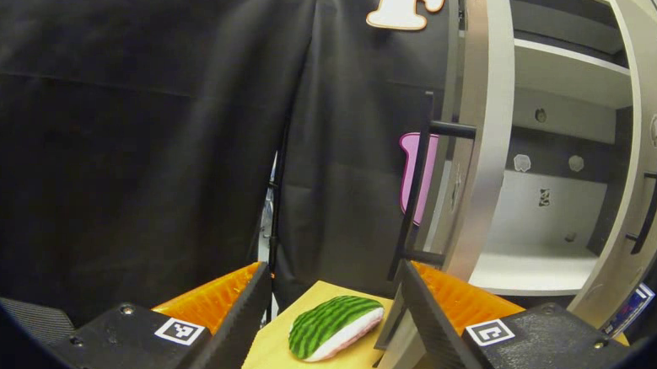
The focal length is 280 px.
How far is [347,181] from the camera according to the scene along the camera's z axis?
30.55 inches

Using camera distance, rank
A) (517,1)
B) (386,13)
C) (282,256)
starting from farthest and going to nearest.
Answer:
(282,256) > (386,13) > (517,1)

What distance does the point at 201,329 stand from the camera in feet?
0.24

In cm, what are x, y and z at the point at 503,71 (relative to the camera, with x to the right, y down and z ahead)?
(8.7, -6.0, 10.1)

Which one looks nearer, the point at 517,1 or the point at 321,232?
the point at 517,1

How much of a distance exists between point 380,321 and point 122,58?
834mm

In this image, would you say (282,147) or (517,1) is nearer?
(517,1)

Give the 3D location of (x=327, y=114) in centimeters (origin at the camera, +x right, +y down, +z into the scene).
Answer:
(-0.3, -22.9, 76.1)

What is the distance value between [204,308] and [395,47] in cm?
78.3

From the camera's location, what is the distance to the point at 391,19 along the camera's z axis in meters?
0.63

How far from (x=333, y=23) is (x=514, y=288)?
35.61 inches

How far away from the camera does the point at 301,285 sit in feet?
2.84

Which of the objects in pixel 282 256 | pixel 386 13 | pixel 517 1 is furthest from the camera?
pixel 282 256

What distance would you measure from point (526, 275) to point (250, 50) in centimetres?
78.1

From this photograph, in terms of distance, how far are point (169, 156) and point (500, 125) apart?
472mm

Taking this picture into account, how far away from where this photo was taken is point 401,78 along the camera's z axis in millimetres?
665

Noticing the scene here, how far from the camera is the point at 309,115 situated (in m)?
0.75

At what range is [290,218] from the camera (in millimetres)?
809

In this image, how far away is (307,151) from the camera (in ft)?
2.51

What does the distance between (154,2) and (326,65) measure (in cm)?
54.7

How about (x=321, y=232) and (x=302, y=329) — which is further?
(x=321, y=232)

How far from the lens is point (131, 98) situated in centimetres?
31.2

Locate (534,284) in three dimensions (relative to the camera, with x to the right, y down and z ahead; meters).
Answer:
(0.348, 0.216, 0.338)
